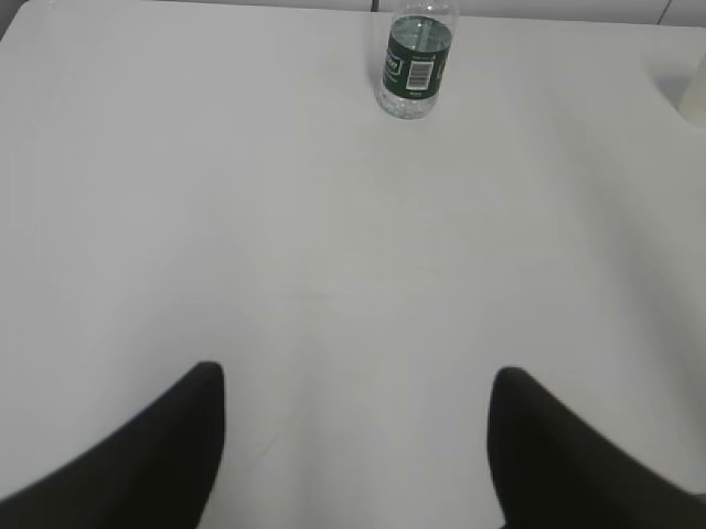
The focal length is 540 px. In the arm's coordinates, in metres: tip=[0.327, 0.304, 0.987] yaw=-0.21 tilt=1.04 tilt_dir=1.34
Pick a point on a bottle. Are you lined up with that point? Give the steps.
Bottle: pixel (418, 61)
Spot straight below the gripper: below the picture
Error right in the picture ≈ 0.060 m
Error up in the picture ≈ 0.391 m
Picture right, in the arm's axes = (cos(yaw), sin(yaw)) = (cos(-0.21), sin(-0.21)) = (0.978, -0.208)
Picture up, in the arm's axes = (-sin(yaw), cos(yaw)) = (0.208, 0.978)
Move = error right × picture right + error up × picture up = 0.060 × (0.978, -0.208) + 0.391 × (0.208, 0.978) = (0.140, 0.370) m
Target = tip + move = (0.327, 0.304) + (0.140, 0.370) = (0.467, 0.674) m
Distance to move = √(0.140² + 0.370²) = 0.396 m
Lined up (within 0.02 m)? 0.396 ≥ 0.02, so no
